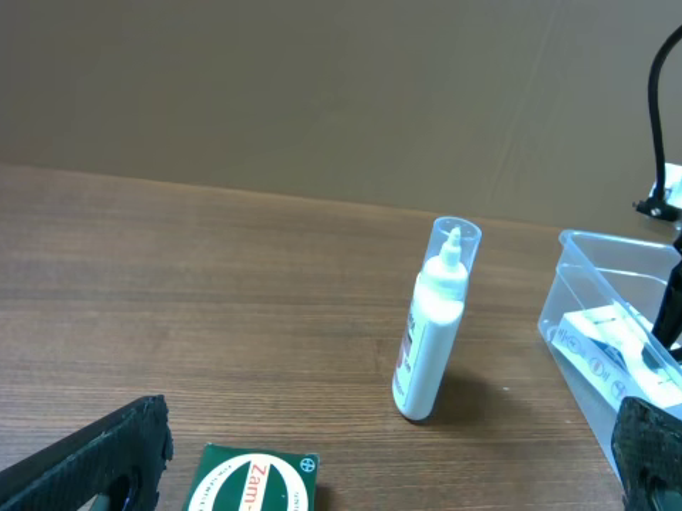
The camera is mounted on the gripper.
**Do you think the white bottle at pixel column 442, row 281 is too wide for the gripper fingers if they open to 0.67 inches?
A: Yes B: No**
A

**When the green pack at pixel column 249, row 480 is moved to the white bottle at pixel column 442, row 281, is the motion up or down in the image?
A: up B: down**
A

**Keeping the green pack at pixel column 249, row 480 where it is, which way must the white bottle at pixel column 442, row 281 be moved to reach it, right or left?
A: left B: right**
A

